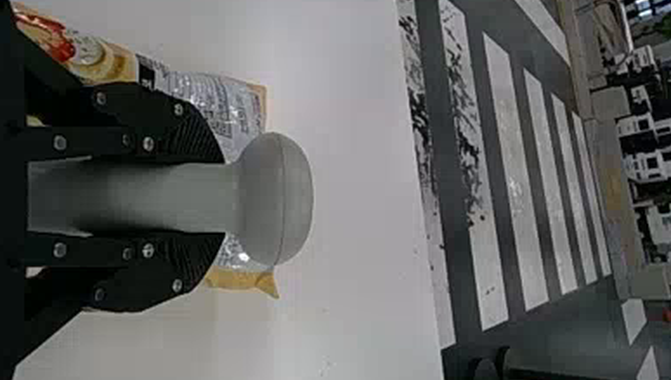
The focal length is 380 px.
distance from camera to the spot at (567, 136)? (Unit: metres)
4.61 m.
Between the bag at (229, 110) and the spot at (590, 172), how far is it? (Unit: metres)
6.14 m.
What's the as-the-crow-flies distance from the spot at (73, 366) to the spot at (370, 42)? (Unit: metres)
0.49 m.
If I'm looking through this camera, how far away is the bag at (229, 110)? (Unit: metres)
0.28 m.
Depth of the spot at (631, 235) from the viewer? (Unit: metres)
5.98 m.
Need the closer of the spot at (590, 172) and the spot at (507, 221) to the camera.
The spot at (507, 221).
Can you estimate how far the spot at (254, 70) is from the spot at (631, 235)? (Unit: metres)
7.48 m.
